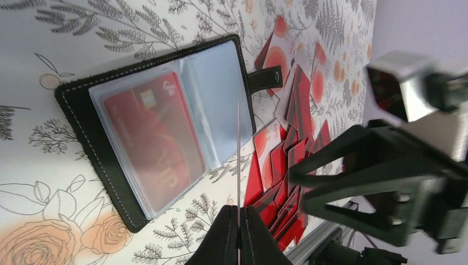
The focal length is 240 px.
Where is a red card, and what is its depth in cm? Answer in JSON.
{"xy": [147, 110], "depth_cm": 15.3}
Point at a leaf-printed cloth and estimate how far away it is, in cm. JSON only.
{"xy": [70, 38], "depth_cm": 12.5}
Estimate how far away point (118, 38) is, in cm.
14.4
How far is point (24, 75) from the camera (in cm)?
11.2
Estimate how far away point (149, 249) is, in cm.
17.8
